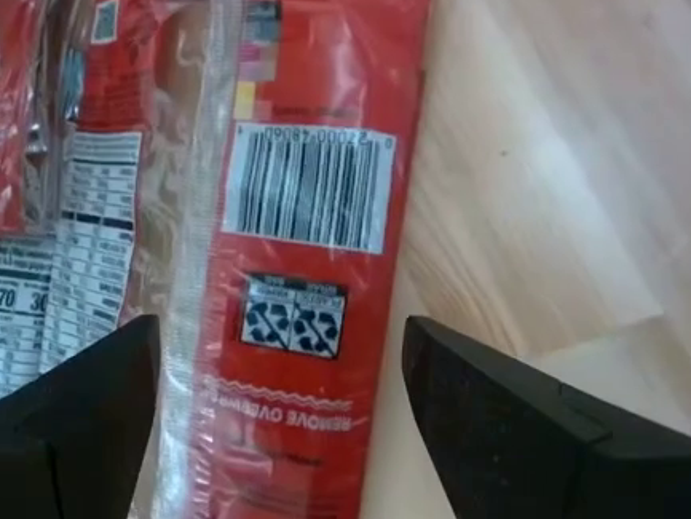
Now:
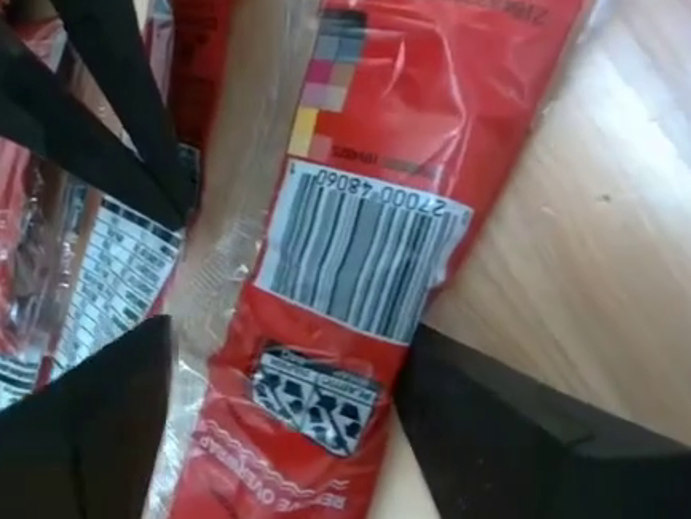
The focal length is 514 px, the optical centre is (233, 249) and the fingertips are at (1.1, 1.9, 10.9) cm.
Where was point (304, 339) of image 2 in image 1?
[278, 265]
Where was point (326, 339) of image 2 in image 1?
[296, 260]
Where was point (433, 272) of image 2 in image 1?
[371, 189]
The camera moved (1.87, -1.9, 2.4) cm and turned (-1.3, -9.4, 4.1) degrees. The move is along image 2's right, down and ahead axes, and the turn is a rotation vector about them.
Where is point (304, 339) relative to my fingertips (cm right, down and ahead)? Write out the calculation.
Same point in image 1: (278, 265)
Lens distortion: small
With the camera's turn undone = (278, 265) rotated by (1.3, 9.4, -4.1) degrees = (366, 247)
Parallax in y = 247 - 339 = -92 px
Pixels from centre = 247 - 249 = -2 px
Depth = (focal length × move down - pixels from centre × move ahead) / parallax = (514 × (-1.9) - (-2) × 2.4) / (-92) = (-976.6 - (-4.8)) / (-92) = -971.8 / (-92) = 10.6 cm
Right of the camera = (x - centre x) × depth / focal length = (304 - 233) × 10.6 / 514 = 1.5 cm
Down from the camera = (y - centre y) × depth / focal length = (339 - 249) × 10.6 / 514 = 1.9 cm
From the fingertips = (right, down, depth) - fingertips = (1.5, 1.9, 10.6) - (1.1, 1.9, 10.9) = (0.4, 0.0, -0.3) cm
Between the fingers? yes
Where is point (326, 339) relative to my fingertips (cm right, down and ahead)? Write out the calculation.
Same point in image 1: (296, 260)
Lens distortion: small
With the camera's turn undone = (296, 260) rotated by (1.3, 9.4, -4.1) degrees = (384, 241)
Parallax in y = 241 - 339 = -98 px
Pixels from centre = 241 - 249 = -8 px
Depth = (focal length × move down - pixels from centre × move ahead) / parallax = (514 × (-1.9) - (-8) × 2.4) / (-98) = (-976.6 - (-19.2)) / (-98) = -957.4 / (-98) = 9.8 cm
Right of the camera = (x - centre x) × depth / focal length = (326 - 233) × 9.8 / 514 = 1.8 cm
Down from the camera = (y - centre y) × depth / focal length = (339 - 249) × 9.8 / 514 = 1.7 cm
From the fingertips = (right, down, depth) - fingertips = (1.8, 1.7, 9.8) - (1.1, 1.9, 10.9) = (0.7, -0.2, -1.1) cm
Between the fingers? yes
